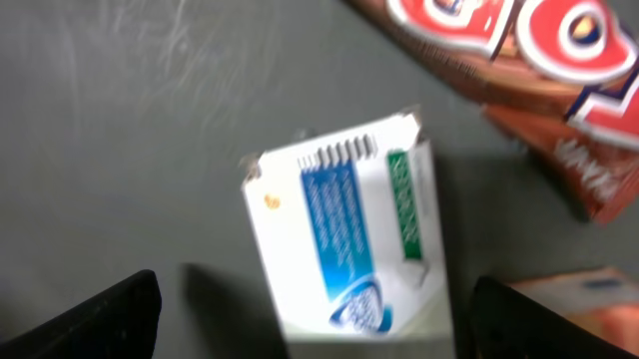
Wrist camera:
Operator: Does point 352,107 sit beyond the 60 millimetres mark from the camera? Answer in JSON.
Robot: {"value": true}
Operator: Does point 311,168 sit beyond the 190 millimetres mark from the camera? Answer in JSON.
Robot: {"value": false}
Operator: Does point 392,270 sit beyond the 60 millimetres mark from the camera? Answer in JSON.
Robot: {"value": true}
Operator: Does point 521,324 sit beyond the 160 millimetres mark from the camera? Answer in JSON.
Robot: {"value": false}
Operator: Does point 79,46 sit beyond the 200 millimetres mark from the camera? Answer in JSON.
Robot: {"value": false}
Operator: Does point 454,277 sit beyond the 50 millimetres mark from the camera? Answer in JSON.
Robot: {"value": true}
